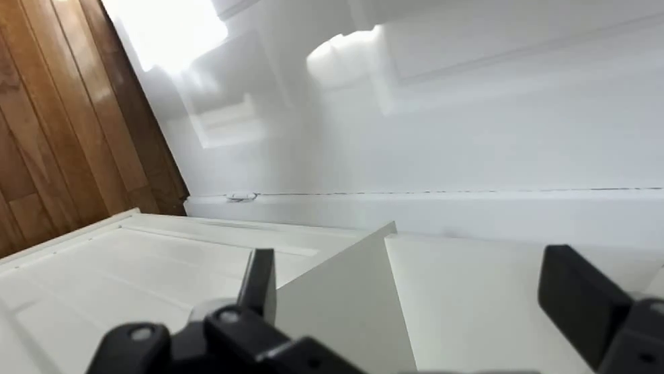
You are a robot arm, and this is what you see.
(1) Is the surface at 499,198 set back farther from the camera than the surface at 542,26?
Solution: Yes
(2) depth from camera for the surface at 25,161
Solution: 103.7 cm
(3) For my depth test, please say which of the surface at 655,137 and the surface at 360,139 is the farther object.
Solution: The surface at 360,139
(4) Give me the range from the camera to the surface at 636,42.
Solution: 43.6 cm
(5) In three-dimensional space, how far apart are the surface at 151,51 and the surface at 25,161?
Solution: 36.0 cm
